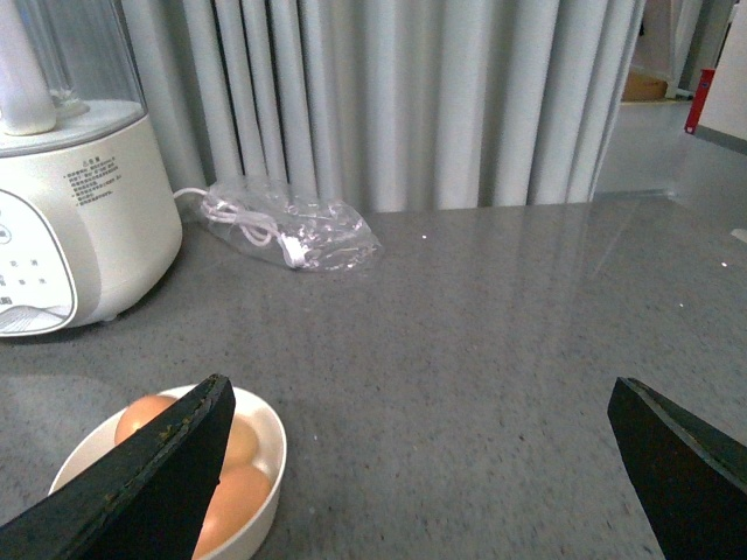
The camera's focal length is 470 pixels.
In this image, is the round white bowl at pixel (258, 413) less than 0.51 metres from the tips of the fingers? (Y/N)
Y
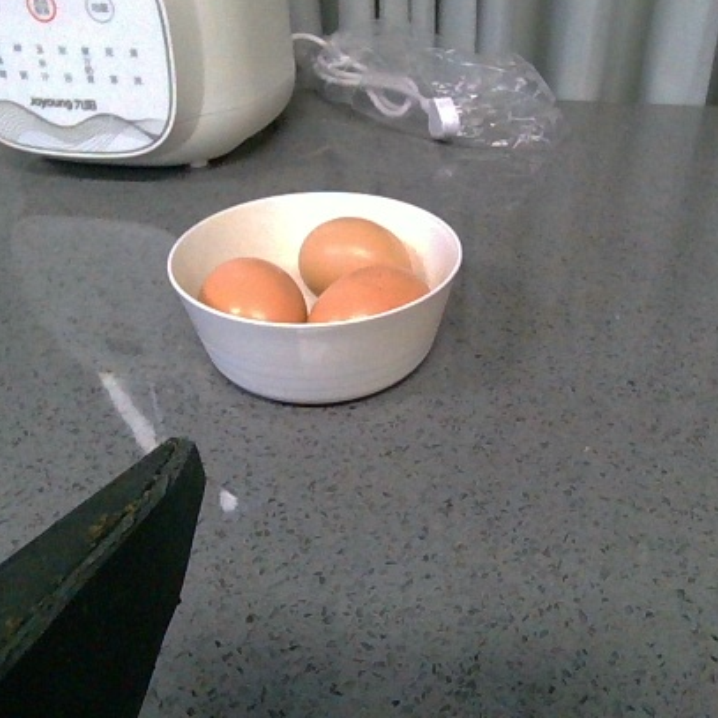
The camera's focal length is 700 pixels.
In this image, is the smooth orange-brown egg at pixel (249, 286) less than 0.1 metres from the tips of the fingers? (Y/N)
N
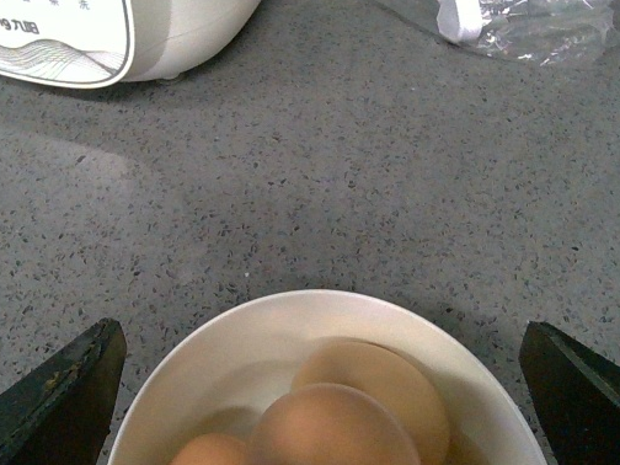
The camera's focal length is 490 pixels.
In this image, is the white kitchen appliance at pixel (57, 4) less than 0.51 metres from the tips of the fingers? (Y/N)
Y
